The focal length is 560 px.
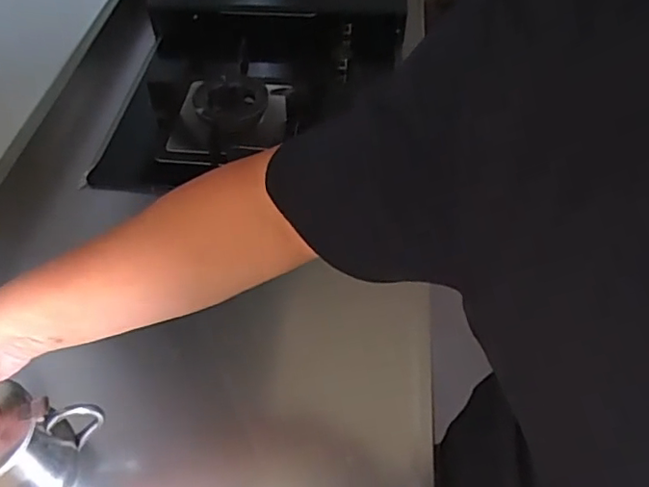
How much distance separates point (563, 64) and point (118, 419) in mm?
611

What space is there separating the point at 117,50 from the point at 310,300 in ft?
2.04

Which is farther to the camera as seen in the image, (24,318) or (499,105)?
(24,318)

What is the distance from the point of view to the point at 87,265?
0.39m

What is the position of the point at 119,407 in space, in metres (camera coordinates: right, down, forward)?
(-0.247, 0.195, 0.660)

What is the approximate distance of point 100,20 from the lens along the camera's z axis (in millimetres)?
939

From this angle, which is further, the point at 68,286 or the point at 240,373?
the point at 240,373

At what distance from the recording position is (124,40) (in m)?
0.99

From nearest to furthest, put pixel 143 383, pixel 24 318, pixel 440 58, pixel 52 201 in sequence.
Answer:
pixel 440 58, pixel 24 318, pixel 143 383, pixel 52 201

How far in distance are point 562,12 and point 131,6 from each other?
947 millimetres

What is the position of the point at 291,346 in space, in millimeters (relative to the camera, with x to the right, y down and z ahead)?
(-46, 128, 714)

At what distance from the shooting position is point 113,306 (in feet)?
1.33

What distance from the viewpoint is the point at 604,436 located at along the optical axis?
0.26 metres

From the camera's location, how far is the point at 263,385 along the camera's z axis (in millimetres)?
720

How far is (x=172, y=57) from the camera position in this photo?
1.06m

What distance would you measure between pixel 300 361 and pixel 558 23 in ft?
1.80

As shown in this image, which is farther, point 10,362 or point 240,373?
point 240,373

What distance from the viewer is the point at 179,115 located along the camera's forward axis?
2.906 ft

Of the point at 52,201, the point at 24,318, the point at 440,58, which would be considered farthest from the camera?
the point at 52,201

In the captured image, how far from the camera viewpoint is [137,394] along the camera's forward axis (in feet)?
2.19

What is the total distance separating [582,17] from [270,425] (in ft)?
2.02

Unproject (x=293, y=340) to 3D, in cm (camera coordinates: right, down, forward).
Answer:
(-4.4, 12.1, 71.2)

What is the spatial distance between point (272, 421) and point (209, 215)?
0.42 metres
